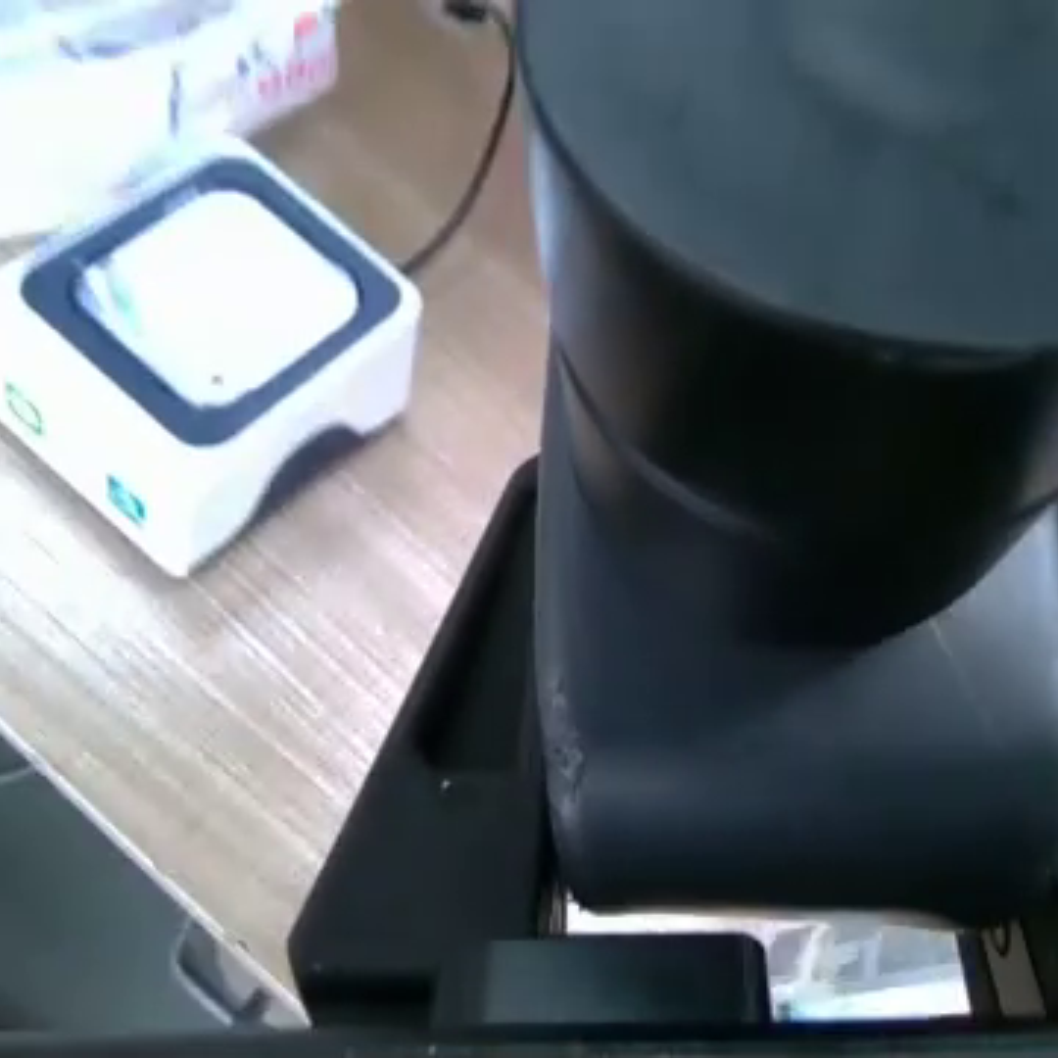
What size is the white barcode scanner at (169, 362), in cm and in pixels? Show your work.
Physical span: about 12.7 cm
Endpoints: (42, 460), (345, 228)
Span in the image = sqrt((345 - 42)^2 + (460 - 228)^2) = 382 px
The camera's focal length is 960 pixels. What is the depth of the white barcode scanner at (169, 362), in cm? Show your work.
Distance from the camera = focal length * physical span / span in the image = 960 * 12.7 / 382 = 31.9 cm
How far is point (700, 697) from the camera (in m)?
0.07
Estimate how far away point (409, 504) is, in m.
0.37
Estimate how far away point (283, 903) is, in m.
0.29
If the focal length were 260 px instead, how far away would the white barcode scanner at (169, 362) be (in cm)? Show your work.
Distance from the camera = focal length * physical span / span in the image = 260 * 12.7 / 382 = 8.6 cm
